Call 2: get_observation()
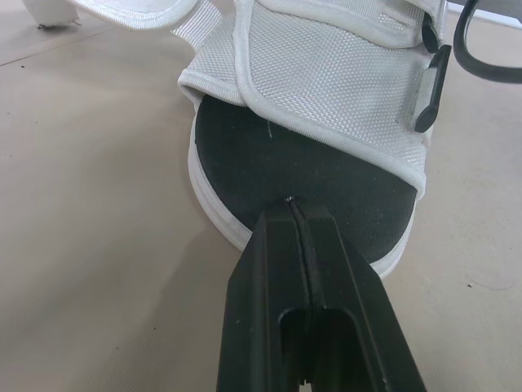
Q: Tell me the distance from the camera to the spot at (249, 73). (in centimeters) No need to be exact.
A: about 12 centimetres
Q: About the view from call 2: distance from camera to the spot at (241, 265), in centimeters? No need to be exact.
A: about 7 centimetres
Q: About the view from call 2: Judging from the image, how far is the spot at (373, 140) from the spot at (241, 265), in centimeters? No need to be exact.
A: about 8 centimetres
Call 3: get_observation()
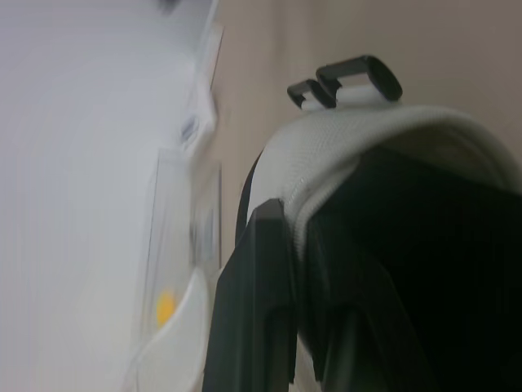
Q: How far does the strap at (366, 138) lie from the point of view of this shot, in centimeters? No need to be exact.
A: about 8 centimetres
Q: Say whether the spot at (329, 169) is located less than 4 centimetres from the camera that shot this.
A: no
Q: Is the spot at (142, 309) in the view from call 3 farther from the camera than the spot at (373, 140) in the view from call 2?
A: yes
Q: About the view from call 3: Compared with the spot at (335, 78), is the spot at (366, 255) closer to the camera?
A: yes
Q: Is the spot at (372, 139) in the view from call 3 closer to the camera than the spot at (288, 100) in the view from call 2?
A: yes
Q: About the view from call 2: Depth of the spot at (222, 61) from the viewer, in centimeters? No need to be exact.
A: about 13 centimetres
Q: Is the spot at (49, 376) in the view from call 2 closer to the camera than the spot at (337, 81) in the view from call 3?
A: yes
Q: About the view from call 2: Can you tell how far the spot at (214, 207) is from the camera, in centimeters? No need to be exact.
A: about 11 centimetres
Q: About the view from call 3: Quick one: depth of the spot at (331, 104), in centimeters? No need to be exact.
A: about 12 centimetres
